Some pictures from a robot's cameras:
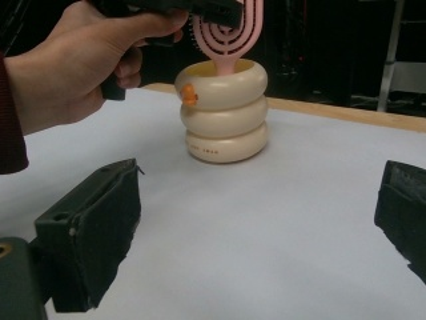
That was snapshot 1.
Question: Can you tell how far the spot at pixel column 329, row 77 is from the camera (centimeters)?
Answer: About 179.3 cm from the camera.

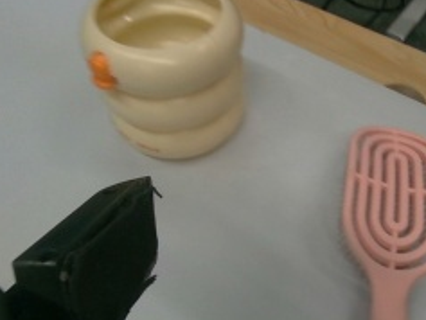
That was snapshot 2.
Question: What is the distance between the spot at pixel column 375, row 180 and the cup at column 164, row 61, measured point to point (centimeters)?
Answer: roughly 15.0 cm

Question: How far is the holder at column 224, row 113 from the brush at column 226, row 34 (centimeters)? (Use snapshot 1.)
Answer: It's about 7.9 cm.

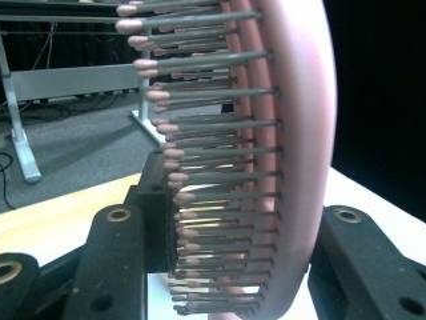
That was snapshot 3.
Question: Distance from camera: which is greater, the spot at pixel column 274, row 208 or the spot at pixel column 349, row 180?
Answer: The spot at pixel column 349, row 180, it's more distant.

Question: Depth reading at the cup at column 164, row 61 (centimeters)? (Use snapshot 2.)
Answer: Roughly 23.2 cm from the viewpoint.

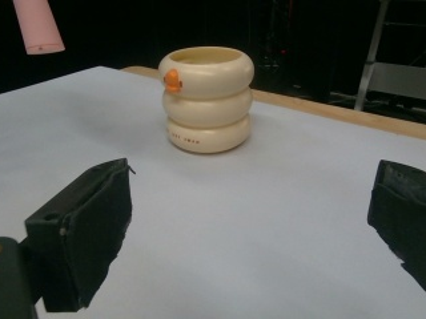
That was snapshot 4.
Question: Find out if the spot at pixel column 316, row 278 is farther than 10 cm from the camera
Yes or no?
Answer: Yes.

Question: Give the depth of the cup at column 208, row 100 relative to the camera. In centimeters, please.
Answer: About 29.0 cm.

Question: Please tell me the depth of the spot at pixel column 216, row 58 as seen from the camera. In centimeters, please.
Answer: Its depth is about 33.6 cm.

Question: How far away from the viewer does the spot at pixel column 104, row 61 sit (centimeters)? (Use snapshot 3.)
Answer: About 179.3 cm from the camera.

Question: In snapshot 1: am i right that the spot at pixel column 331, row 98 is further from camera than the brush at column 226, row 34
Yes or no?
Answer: Yes.

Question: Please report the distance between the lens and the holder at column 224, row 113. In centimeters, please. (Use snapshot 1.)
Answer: The depth is 29.9 cm.

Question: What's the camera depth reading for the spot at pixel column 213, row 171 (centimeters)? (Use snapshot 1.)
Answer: It's about 32.4 cm away.

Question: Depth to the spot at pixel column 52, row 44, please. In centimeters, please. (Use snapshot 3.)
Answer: 158.0 cm from the camera.

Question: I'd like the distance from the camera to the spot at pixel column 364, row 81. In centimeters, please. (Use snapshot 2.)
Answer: That's 34.5 cm.

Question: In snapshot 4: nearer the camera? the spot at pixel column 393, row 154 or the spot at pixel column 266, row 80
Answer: The spot at pixel column 393, row 154, I think.

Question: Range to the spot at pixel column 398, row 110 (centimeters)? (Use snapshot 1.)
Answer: Around 173.5 cm.

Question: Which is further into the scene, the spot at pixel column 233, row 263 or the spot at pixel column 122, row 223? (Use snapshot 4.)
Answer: The spot at pixel column 233, row 263 is further away.

